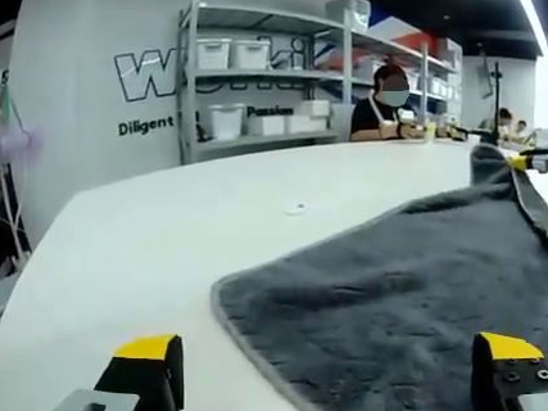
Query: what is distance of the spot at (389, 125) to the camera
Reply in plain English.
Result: The camera is separated from the spot at (389, 125) by 1381 mm.
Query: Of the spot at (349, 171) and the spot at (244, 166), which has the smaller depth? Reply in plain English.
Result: Comparing the spot at (349, 171) with the spot at (244, 166), the nearer to the camera is the spot at (349, 171).
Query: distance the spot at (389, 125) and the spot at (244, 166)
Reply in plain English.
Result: A straight line from the spot at (389, 125) to the spot at (244, 166) would be 977 mm long.
